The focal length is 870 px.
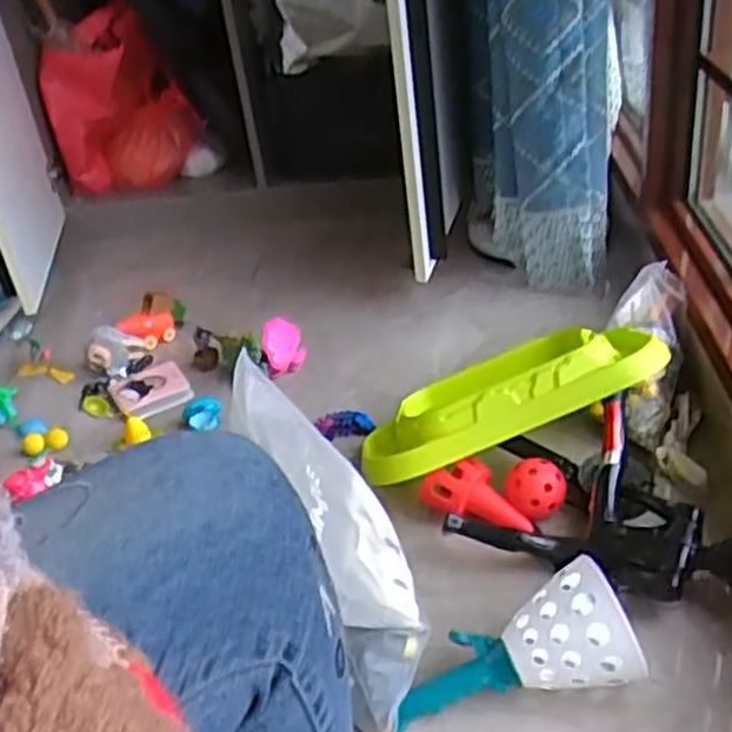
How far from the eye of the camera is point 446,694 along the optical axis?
843 millimetres

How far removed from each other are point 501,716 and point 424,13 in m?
1.022

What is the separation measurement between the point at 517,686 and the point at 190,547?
1.805ft

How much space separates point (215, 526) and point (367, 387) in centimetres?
97.2

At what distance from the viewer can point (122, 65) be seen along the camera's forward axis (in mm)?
1963

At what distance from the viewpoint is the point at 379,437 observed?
1184 millimetres

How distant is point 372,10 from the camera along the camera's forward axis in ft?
5.587

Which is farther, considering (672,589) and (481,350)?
(481,350)

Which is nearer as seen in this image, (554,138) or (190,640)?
(190,640)

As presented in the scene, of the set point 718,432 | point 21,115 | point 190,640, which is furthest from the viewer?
point 21,115

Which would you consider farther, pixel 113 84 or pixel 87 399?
pixel 113 84

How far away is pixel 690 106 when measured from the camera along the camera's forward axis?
142.5cm

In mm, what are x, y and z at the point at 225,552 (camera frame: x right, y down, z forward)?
(-63, 84, 392)

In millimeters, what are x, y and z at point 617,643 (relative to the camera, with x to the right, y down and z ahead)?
(230, 254, 797)

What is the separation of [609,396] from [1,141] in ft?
4.750

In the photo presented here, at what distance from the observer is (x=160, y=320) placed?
1566mm

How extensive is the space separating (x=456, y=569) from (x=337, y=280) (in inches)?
33.48

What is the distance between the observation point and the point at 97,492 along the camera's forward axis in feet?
1.340

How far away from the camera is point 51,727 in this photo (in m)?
0.284

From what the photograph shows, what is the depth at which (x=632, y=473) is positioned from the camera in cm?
108.2

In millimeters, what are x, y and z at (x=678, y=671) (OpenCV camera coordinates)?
(308, 301, 855)

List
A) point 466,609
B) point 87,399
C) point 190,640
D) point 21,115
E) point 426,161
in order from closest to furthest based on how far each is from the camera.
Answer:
point 190,640 → point 466,609 → point 87,399 → point 426,161 → point 21,115

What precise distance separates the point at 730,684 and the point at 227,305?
125.0 centimetres
